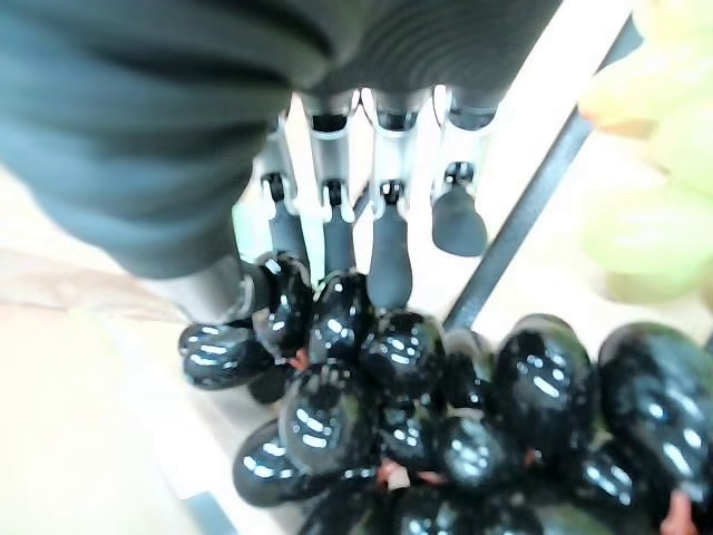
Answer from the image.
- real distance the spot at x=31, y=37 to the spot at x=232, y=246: 49 millimetres
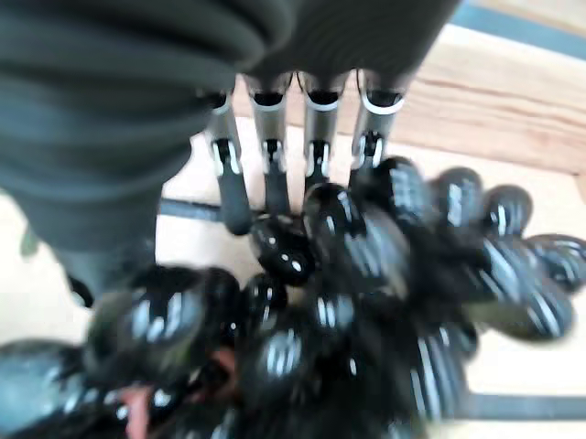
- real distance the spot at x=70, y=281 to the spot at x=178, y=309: 29 millimetres
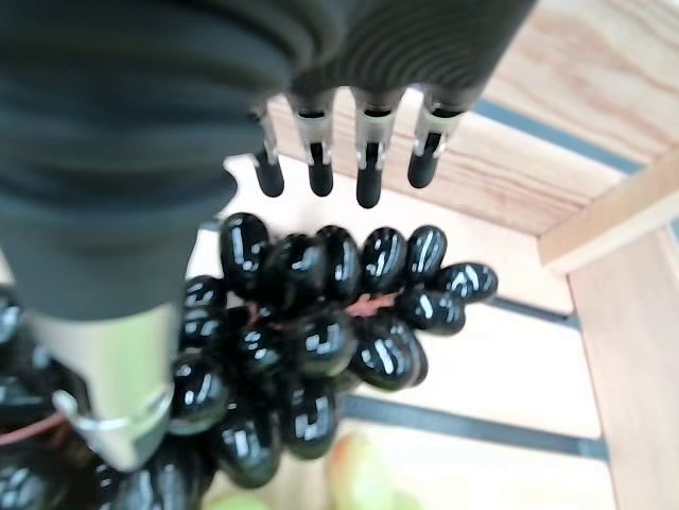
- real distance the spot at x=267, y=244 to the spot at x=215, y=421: 73 millimetres
